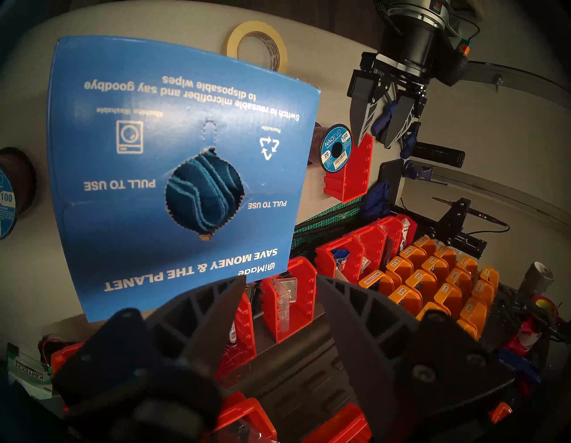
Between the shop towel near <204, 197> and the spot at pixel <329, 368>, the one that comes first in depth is the shop towel near <204, 197>.
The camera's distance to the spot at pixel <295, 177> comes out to 19.1 cm.
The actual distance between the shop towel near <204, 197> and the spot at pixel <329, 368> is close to 44.0 cm.
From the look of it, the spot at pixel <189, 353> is 6.3 cm from the camera.
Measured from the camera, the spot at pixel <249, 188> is 16.8 cm away.
